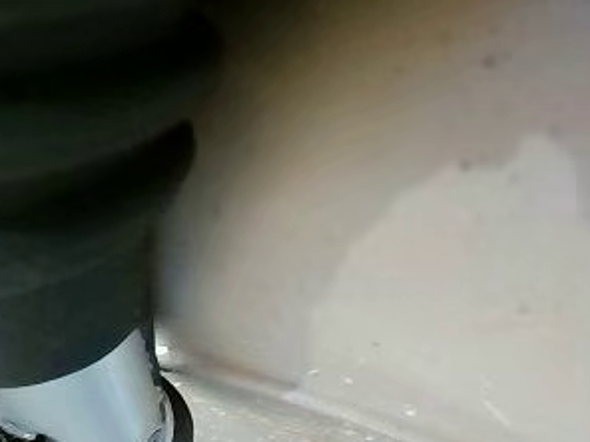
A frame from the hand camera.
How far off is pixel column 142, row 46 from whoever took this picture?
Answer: 0.07 meters, roughly.
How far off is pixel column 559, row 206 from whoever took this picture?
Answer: 0.08 meters, roughly.
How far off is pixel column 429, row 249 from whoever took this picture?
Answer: 0.08 meters, roughly.
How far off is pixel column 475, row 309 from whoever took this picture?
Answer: 0.08 meters, roughly.
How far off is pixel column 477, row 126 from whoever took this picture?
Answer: 0.08 meters, roughly.
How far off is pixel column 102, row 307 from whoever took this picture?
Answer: 0.09 meters, roughly.
